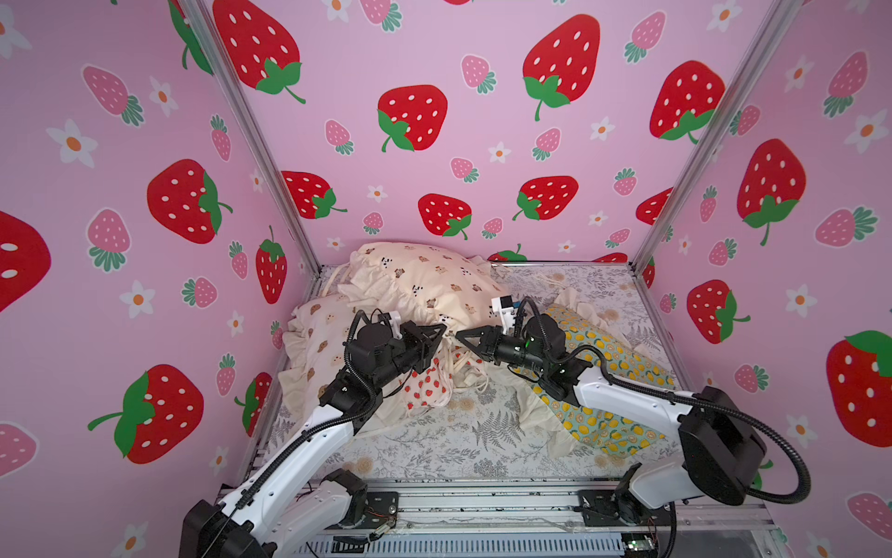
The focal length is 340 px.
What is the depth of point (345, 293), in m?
0.981
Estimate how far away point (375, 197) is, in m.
1.076
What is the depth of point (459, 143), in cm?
94.5
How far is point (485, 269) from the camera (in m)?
1.218
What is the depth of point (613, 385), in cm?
55.9
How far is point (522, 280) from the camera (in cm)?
120.8
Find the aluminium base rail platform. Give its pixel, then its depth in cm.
(556, 521), 74.6 cm
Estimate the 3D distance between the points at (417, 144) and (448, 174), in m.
0.123
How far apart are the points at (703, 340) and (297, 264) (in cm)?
128.0
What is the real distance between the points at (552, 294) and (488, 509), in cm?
68.2
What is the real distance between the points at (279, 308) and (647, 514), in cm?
107.6
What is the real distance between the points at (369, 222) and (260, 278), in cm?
37.9
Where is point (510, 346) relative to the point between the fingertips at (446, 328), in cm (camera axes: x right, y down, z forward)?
13.1, 3.2, -5.5
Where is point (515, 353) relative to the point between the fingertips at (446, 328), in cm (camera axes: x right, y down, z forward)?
14.1, 4.4, -6.1
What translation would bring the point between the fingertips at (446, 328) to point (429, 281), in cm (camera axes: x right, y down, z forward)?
-4.7, -10.9, 12.0
